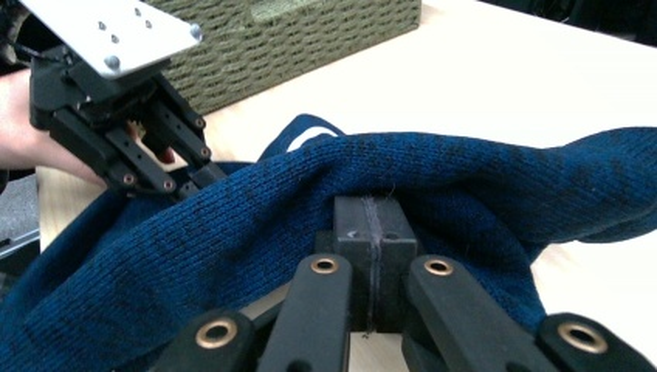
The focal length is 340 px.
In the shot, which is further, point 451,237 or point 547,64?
point 547,64

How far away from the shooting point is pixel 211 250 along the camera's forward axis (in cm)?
9.5

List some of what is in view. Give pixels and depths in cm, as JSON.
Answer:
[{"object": "fabric", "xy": [234, 233], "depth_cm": 9.6}]

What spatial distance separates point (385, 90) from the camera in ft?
1.161

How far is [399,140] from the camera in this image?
0.345 feet

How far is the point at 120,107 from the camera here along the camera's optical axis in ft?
0.659

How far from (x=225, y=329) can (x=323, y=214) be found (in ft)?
0.212

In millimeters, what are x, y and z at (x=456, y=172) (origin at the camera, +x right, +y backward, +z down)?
(38, -100, -4)

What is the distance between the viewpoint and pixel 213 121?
35.1cm

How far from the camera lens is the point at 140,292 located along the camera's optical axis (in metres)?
0.094

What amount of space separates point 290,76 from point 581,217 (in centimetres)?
32.5

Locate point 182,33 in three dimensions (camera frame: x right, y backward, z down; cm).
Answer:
(-8.2, -18.8, -8.6)

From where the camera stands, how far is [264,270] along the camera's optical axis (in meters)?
0.121

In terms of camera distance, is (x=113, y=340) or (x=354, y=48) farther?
(x=354, y=48)

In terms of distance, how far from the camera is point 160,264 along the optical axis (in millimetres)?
93

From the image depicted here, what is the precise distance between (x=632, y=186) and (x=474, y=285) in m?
0.078

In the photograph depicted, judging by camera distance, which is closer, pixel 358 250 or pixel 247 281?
pixel 358 250

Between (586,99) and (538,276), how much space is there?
0.210 m
